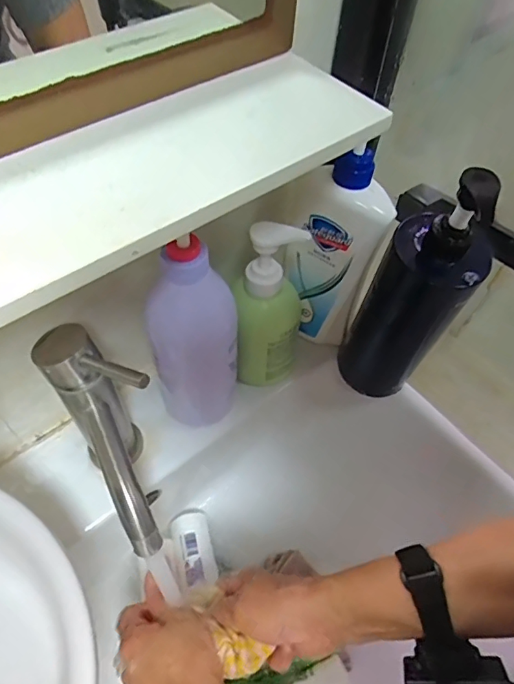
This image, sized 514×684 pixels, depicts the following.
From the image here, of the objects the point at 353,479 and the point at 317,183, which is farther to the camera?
the point at 353,479

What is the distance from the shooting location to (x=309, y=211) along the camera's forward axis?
0.470 m

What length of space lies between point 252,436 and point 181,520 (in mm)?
136

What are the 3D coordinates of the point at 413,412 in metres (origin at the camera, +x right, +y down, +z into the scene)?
(0.175, 0.078, 0.540)

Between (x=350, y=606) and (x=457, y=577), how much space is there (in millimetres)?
80

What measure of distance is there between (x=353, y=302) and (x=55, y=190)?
1.109ft

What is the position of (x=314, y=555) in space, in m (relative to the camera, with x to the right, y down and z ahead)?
(0.066, 0.245, 0.555)

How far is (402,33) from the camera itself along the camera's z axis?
0.409 m

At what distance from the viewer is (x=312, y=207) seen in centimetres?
46.7

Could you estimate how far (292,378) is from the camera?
1.838 feet

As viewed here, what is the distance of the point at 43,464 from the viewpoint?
0.508 m

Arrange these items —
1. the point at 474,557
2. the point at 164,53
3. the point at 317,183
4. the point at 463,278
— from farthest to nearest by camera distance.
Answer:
the point at 317,183 → the point at 463,278 → the point at 474,557 → the point at 164,53

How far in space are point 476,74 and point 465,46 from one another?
165 mm

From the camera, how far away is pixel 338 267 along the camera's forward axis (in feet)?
1.649

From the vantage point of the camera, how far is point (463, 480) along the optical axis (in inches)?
20.18

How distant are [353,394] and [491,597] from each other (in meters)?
0.257

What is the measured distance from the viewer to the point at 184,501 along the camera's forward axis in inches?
23.17

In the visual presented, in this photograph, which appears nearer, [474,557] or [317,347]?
[474,557]

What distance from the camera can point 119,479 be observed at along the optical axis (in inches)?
14.42

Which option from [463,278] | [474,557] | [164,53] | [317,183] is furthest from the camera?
[317,183]

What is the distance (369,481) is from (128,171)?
412mm

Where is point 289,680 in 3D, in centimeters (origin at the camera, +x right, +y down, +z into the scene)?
(3.2, 33.2, 47.4)

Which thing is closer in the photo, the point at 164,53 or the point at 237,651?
the point at 164,53
